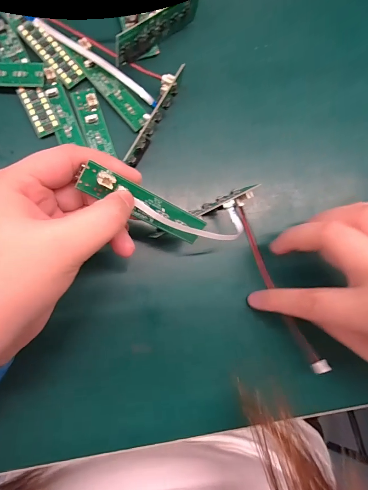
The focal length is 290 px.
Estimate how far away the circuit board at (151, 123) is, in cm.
20.8
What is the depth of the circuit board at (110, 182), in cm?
17.1
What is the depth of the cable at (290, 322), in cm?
21.1
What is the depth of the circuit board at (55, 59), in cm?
21.2
